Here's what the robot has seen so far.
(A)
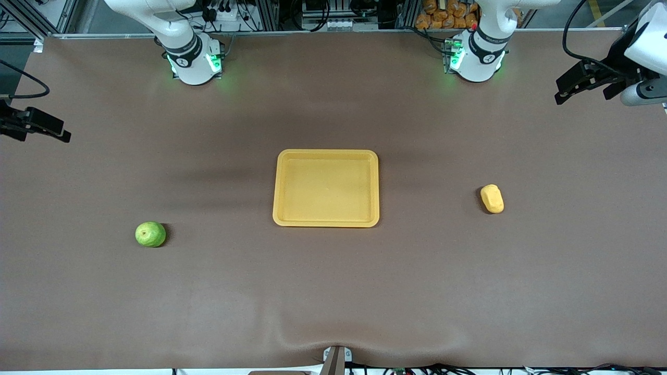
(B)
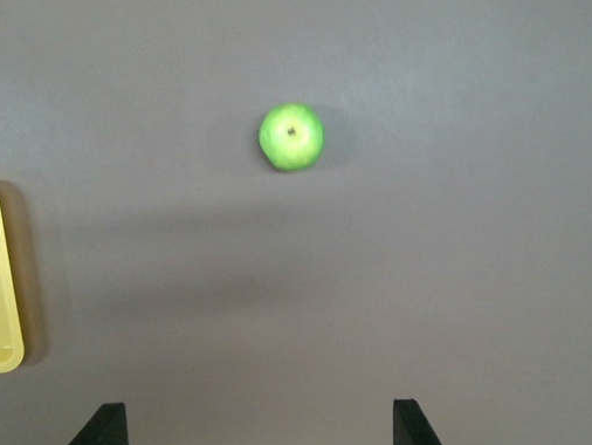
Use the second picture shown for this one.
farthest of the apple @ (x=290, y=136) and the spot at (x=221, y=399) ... the spot at (x=221, y=399)
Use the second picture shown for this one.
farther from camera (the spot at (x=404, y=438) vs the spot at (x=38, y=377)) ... the spot at (x=38, y=377)
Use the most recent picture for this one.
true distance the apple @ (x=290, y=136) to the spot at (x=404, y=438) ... 412 millimeters
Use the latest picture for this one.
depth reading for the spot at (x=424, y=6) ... 550 millimeters
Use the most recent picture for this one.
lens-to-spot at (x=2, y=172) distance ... 593 millimeters
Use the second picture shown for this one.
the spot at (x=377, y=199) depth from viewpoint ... 588 millimeters
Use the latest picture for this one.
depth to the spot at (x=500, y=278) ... 601 millimeters
